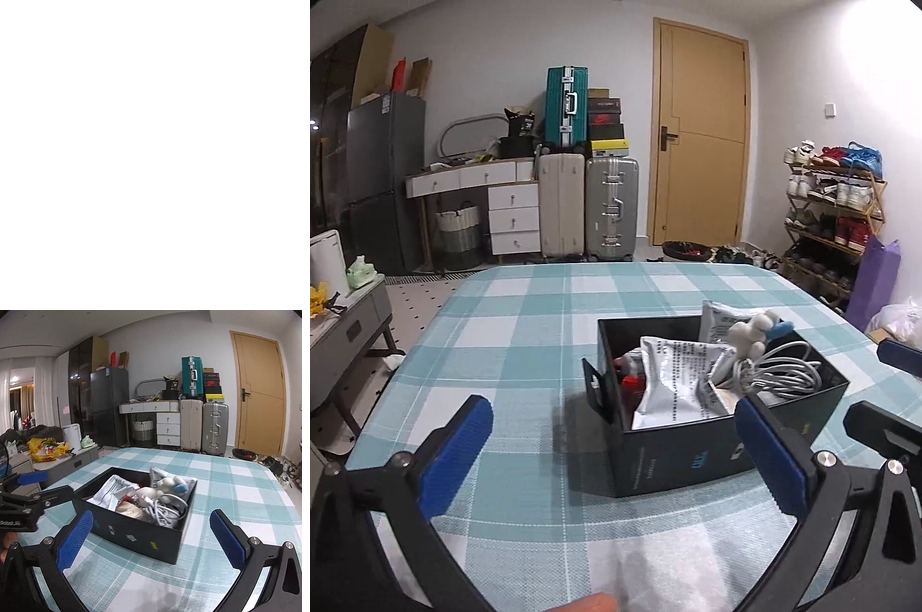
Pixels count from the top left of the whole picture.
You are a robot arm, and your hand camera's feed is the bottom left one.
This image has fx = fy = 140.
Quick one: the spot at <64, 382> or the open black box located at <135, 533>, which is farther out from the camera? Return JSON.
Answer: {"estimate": "spot at <64, 382>"}
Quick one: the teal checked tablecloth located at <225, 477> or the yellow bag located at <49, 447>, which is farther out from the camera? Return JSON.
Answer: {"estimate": "yellow bag"}
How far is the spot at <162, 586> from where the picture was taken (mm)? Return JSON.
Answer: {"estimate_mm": 125}
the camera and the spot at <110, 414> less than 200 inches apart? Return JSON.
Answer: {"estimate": true}
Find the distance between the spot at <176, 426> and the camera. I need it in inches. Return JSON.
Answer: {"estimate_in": 76.0}
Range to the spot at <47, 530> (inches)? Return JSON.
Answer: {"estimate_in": 7.8}
